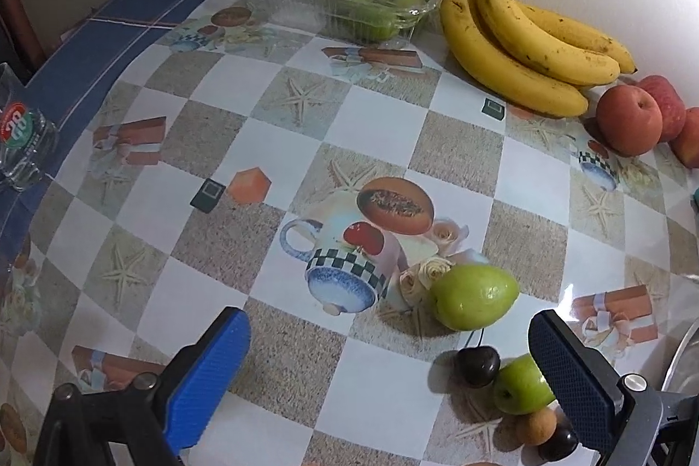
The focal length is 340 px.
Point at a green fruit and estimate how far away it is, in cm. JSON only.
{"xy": [470, 296], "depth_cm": 17.6}
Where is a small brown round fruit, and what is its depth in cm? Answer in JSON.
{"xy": [534, 429], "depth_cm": 15.6}
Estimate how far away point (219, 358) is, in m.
0.083
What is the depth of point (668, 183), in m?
0.281
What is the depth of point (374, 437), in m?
0.165
